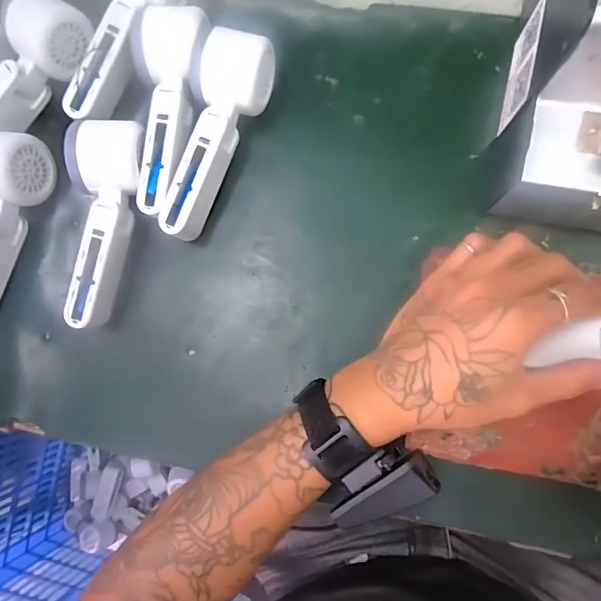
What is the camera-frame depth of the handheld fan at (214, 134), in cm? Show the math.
Opposite edges: (244, 31), (189, 241)
Real size across the line of sight ≈ 17.4 cm
Size in pixels = √((244 − 189)² + (241 − 31)²) = 217 px
Focal length ≈ 460 px
Depth = focal length × real size / size in pixels = 460 × 17.4 / 217 = 36.9 cm
